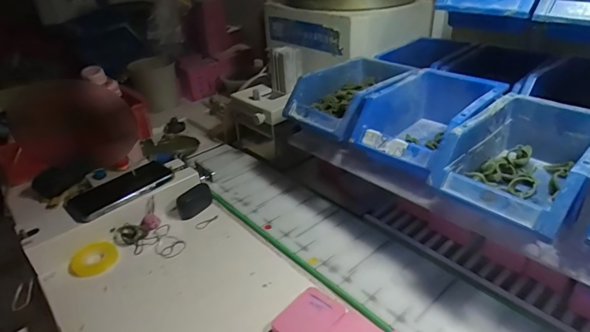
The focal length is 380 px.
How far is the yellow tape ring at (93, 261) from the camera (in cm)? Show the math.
Endpoints: (68, 269), (118, 252)
Physical span ≈ 7.4 cm
Apparent span = √((118 - 68)² + (269 - 252)²) = 53 px
Distance = focal length · physical span / apparent span = 380 · 7.4 / 53 = 53.1 cm
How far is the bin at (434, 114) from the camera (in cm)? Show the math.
Endpoints: (350, 141), (508, 86)
Physical span ≈ 22.4 cm
Apparent span = √((508 - 350)² + (141 - 86)²) = 167 px
Distance = focal length · physical span / apparent span = 380 · 22.4 / 167 = 51.0 cm
